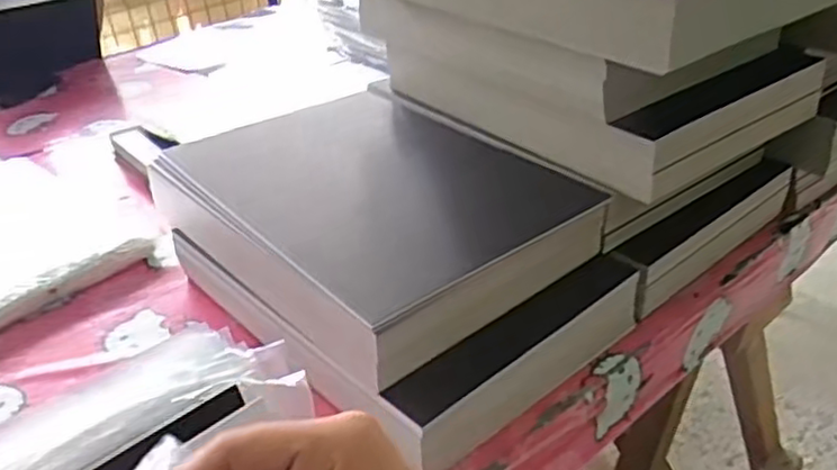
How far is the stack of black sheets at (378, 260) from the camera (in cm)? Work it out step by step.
Opposite edges: (151, 166), (605, 207)
True size ≈ 43.4 cm
Apparent size = √((605 − 151)² + (207 − 166)²) = 456 px
Focal length ≈ 750 px
Depth = focal length × true size / apparent size = 750 × 43.4 / 456 = 71.4 cm
